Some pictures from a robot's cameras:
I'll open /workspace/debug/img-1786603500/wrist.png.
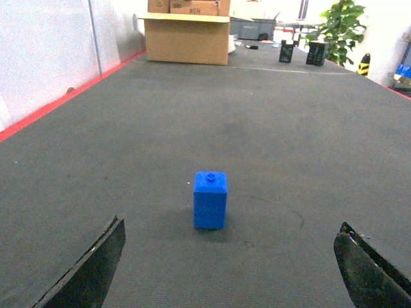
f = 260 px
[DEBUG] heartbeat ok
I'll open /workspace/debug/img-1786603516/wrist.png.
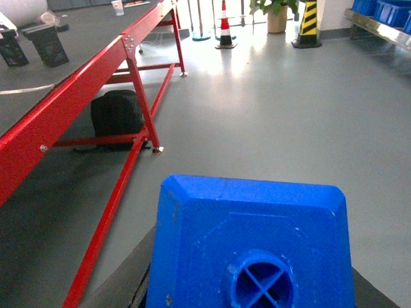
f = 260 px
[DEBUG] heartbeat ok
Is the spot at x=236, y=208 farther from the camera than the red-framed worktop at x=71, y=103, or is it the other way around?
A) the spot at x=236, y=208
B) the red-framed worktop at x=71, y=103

B

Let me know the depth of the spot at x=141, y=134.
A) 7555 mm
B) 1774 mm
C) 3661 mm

B

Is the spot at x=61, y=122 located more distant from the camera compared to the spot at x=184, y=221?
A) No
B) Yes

B

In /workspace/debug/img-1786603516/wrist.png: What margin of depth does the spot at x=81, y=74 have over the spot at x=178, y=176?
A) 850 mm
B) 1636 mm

A

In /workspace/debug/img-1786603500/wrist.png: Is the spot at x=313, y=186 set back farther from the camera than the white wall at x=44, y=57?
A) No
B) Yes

A

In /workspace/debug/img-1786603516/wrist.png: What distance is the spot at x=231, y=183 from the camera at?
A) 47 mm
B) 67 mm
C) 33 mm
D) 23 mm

B

